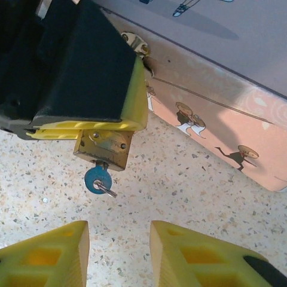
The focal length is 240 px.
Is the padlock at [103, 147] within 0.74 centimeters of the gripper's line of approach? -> No
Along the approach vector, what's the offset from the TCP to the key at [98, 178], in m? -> Approx. 0.04 meters.
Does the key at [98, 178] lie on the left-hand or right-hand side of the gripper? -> That's left.
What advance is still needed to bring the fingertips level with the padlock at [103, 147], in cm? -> Approx. 4 centimeters.
